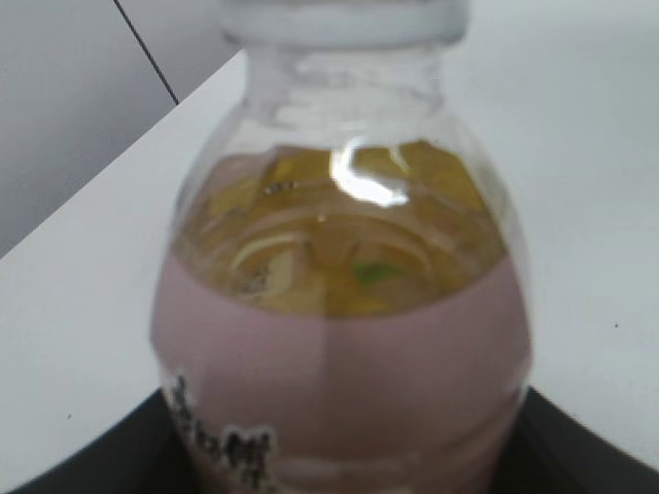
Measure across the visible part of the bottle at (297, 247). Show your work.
Actual size ~ 24.1 cm
Endpoints: (170, 247), (522, 247)
Size in the image = 522 - 170 = 352 px
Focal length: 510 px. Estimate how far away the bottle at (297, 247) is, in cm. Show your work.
Depth = focal length * actual size / size in the image = 510 * 24.1 / 352 = 34.9 cm
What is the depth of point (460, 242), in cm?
30.2
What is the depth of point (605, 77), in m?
0.36
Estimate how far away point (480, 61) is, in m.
0.42
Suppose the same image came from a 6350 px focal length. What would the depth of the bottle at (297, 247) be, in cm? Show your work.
Depth = focal length * actual size / size in the image = 6350 * 24.1 / 352 = 434.8 cm
